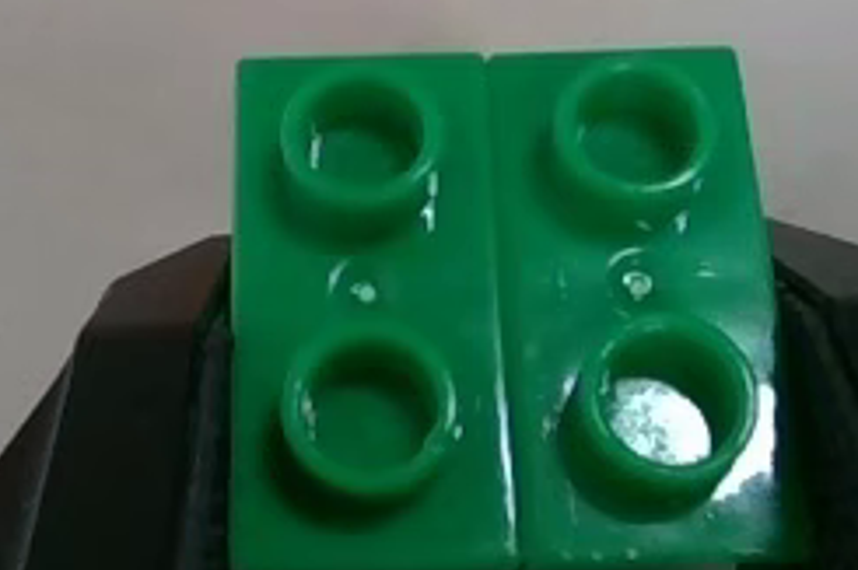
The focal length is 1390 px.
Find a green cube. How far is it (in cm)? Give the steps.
Position in the image: (372, 505)
Opposite edges: (236, 342), (499, 342)
Span in pixels = 499 − 236 = 263 px
Actual span ≈ 1.5 cm
Distance from the camera = focal length × actual span / span in pixels = 1390 × 1.5 / 263 = 7.9 cm
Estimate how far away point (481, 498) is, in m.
0.074
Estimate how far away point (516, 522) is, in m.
0.073
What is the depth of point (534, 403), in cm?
7.6
